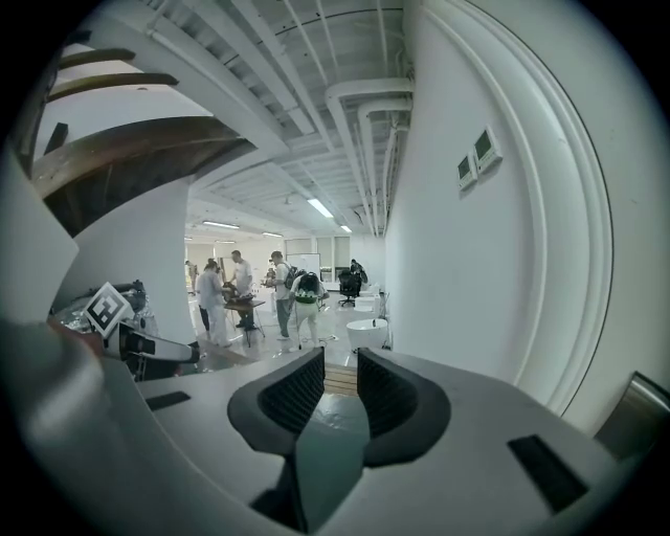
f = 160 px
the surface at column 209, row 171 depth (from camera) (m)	1.46
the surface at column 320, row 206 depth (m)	2.87
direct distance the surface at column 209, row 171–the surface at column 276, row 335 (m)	3.08
